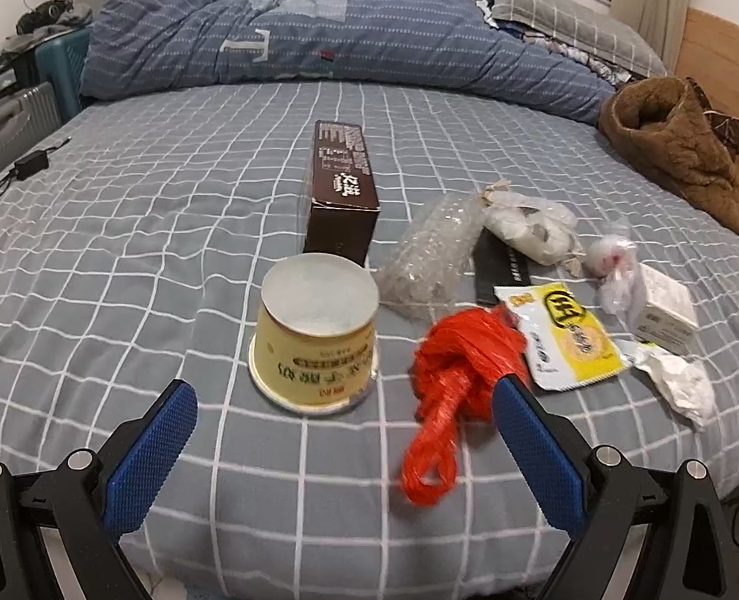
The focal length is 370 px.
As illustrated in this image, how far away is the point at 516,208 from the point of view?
35.0 cm

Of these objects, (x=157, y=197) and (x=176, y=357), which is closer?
(x=176, y=357)

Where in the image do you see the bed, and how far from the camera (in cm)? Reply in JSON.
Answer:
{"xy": [108, 226], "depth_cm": 32.9}

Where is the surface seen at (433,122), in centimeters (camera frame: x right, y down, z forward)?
(12.8, -34.0, 64.3)

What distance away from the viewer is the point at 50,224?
32.2 centimetres

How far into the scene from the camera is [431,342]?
22.8cm

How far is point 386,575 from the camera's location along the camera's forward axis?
169 mm

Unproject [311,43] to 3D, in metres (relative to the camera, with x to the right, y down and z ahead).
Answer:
(-0.126, -0.604, 0.703)

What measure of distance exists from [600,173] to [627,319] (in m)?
0.412

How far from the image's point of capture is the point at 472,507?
18.6cm

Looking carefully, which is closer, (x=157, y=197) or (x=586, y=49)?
(x=157, y=197)

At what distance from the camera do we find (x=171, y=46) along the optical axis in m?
0.653

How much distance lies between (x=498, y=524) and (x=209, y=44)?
1034 mm

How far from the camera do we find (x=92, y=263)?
285mm

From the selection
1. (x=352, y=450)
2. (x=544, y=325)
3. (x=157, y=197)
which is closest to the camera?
(x=352, y=450)

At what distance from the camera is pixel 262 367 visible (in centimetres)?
21.4

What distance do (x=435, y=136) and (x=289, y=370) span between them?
20.78 inches

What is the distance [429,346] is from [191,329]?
6.75 inches
